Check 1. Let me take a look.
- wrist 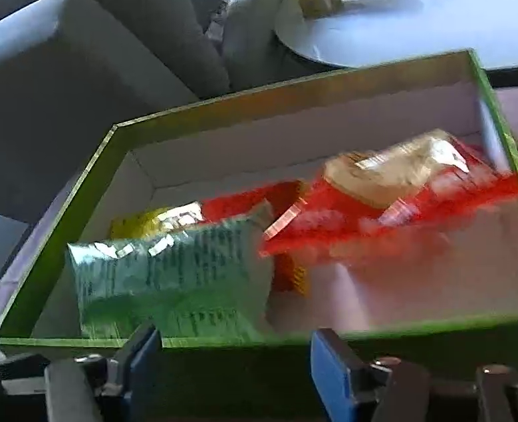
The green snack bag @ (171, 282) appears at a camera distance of 23.8 cm.
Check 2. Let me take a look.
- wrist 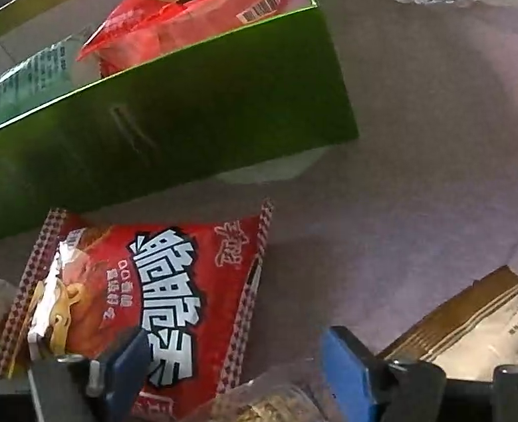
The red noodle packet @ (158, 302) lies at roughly 16.6 cm from the camera.
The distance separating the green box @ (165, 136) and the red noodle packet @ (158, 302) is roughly 7.9 cm.
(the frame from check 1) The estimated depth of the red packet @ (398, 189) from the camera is 23.2 cm.
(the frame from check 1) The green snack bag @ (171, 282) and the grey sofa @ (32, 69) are 36.4 cm apart.
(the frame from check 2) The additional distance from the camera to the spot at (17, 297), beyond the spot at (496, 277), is 4.2 cm.
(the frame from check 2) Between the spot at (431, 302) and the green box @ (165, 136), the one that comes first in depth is the spot at (431, 302).
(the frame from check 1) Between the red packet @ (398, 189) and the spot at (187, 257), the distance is 10.8 cm.
